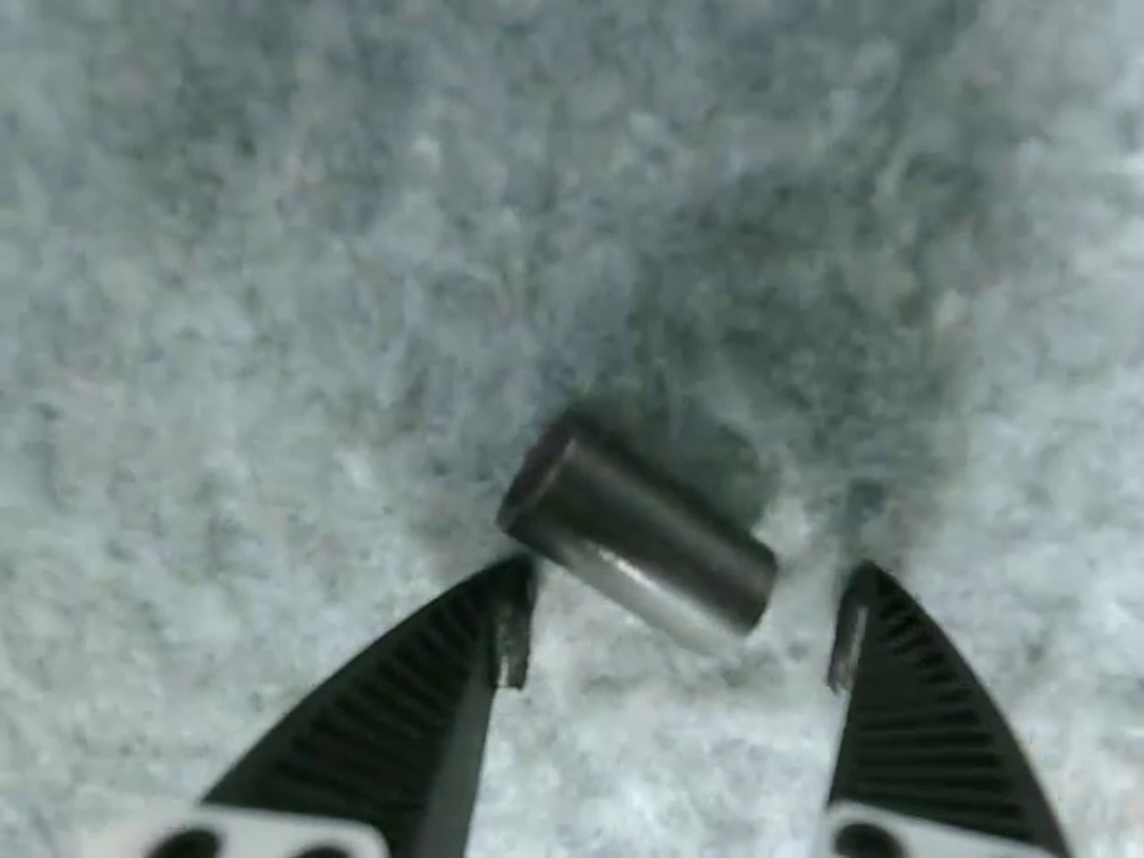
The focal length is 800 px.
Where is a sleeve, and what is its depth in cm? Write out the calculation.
Position in the image: (642, 531)
Edge pixels: (527, 454), (764, 612)
Apparent span = √((764 − 527)² + (612 − 454)²) = 285 px
Real span ≈ 3.8 cm
Distance from the camera = focal length × real span ÷ apparent span = 800 × 3.8 ÷ 285 = 10.7 cm
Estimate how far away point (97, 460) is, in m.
0.105
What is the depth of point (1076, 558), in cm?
11.7
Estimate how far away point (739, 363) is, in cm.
10.4
